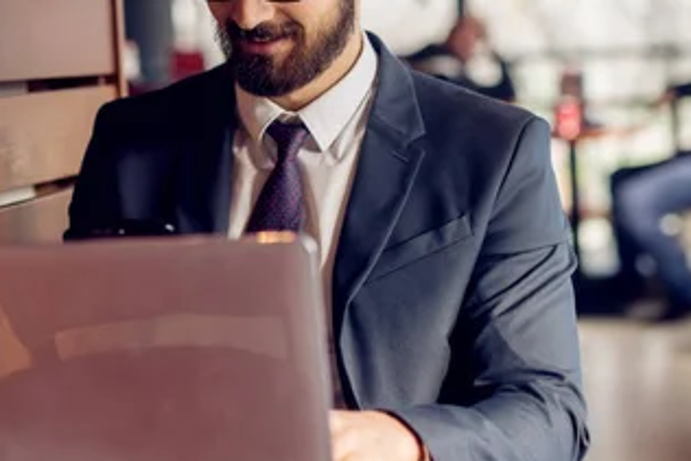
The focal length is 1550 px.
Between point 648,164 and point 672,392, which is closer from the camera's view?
point 672,392

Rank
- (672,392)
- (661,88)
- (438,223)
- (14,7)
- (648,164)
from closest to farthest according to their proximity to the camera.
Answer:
(438,223) < (14,7) < (672,392) < (648,164) < (661,88)

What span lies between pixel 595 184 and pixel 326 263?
7.42 meters

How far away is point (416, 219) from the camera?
1.87 meters

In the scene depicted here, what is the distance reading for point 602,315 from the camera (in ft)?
24.6

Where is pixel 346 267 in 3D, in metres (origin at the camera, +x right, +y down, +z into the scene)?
(0.00, 0.04, 1.84)

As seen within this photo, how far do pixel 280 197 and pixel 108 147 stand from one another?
300mm

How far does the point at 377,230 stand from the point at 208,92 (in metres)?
0.36

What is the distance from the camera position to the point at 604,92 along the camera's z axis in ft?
31.9

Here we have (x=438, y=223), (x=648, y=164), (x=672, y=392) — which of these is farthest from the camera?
(x=648, y=164)

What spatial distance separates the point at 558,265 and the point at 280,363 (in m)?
0.77

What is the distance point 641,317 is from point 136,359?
6.38m

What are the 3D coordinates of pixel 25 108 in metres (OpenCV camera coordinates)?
(-0.48, -0.19, 2.32)

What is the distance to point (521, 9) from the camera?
404 inches

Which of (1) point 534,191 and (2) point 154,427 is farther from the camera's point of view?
(1) point 534,191

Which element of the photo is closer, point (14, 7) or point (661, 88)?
point (14, 7)

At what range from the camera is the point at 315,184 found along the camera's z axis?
1.96 m

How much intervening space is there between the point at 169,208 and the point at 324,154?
0.22 meters

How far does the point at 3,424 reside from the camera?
1.28 meters

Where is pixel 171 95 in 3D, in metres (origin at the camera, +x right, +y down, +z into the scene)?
(-0.24, -0.19, 2.10)

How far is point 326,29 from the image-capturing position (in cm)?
192

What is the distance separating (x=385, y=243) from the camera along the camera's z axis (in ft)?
6.07

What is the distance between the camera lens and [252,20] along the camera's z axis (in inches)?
73.4
